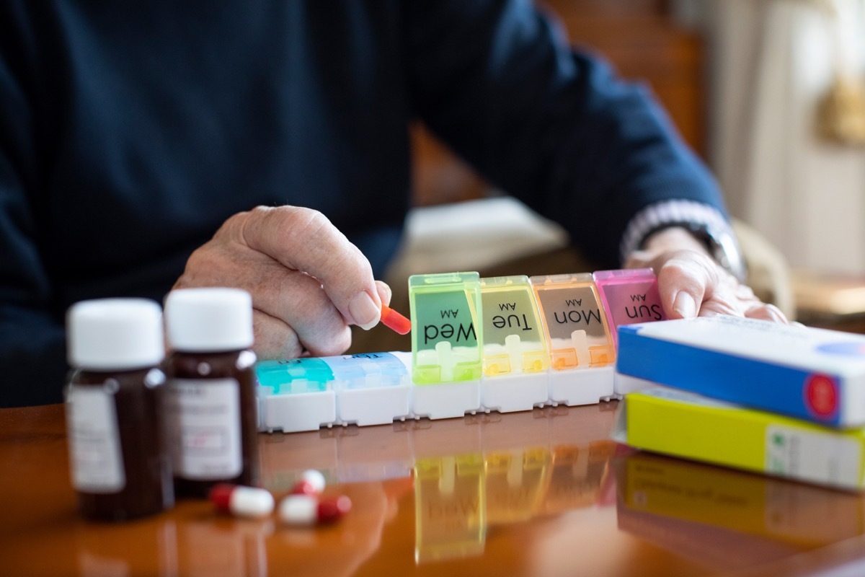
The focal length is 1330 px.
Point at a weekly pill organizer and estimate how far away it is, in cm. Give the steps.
Location: (471, 351)
Edge pixels: (259, 407), (657, 306)
Size in the image = sqrt((657 - 259)^2 + (407 - 306)^2) = 411 px
Physical size: about 16.5 cm
Depth = focal length * physical size / size in the image = 1330 * 16.5 / 411 = 53.4 cm
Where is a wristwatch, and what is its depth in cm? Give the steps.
Location: (713, 244)
Edge pixels: (667, 221), (747, 267)
Size in the image = sqrt((747 - 667)^2 + (267 - 221)^2) = 92 px
Physical size: about 5.0 cm
Depth = focal length * physical size / size in the image = 1330 * 5.0 / 92 = 72.3 cm
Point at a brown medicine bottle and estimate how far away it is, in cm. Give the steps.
Location: (116, 409)
Edge pixels: (111, 298), (121, 520)
Size in the image = sqrt((121 - 111)^2 + (520 - 298)^2) = 222 px
Physical size: about 6.9 cm
Depth = focal length * physical size / size in the image = 1330 * 6.9 / 222 = 41.3 cm
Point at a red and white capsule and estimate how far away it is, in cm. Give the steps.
Location: (312, 510)
Edge pixels: (277, 512), (350, 508)
Size in the image = sqrt((350 - 277)^2 + (512 - 508)^2) = 73 px
Physical size: about 2.3 cm
Depth = focal length * physical size / size in the image = 1330 * 2.3 / 73 = 41.9 cm
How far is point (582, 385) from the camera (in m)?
0.539
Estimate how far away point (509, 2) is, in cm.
91.9
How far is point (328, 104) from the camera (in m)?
0.886
